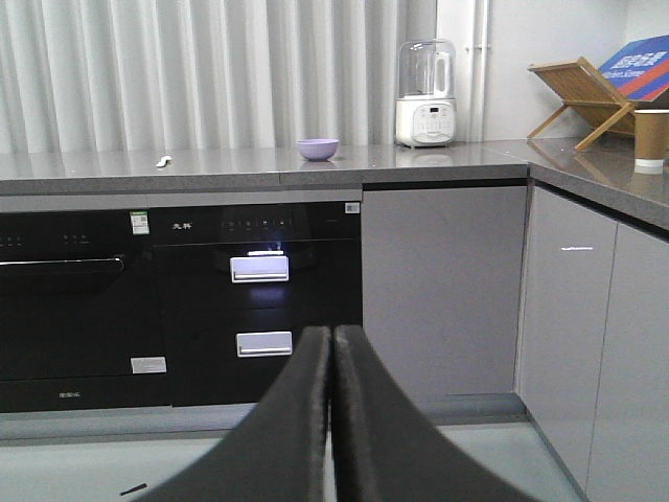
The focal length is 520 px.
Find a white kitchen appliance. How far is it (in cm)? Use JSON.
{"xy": [425, 96], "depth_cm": 179.7}
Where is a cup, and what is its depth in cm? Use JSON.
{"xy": [651, 130], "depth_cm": 118.2}
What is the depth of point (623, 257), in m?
0.993
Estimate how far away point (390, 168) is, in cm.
139.6
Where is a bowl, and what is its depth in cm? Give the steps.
Pixel: (321, 149)
Edge pixels: (298, 149), (336, 149)
Apparent size = 336 − 298 = 38 px
Physical size ≈ 11.2 cm
Distance from the camera = focal length × physical size / apparent size = 520 × 11.2 / 38 = 153.3 cm
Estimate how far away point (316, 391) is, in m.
0.087
